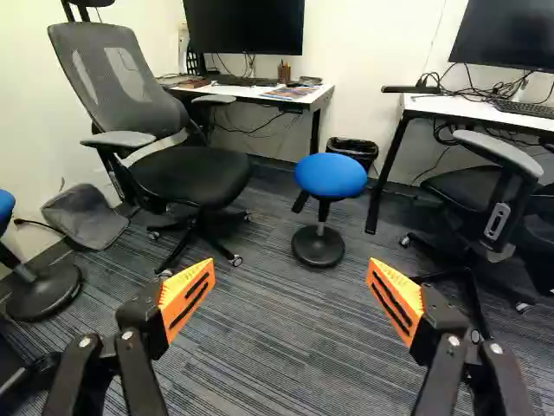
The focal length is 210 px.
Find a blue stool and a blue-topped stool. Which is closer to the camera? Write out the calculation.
Blue stool: pixel (327, 177), depth: about 84.3 cm
Blue-topped stool: pixel (58, 289), depth: about 96.3 cm
Depths: 84.3 < 96.3
Closer to the camera: blue stool
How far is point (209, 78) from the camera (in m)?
1.537
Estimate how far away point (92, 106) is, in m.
0.707
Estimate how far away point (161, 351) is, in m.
0.118
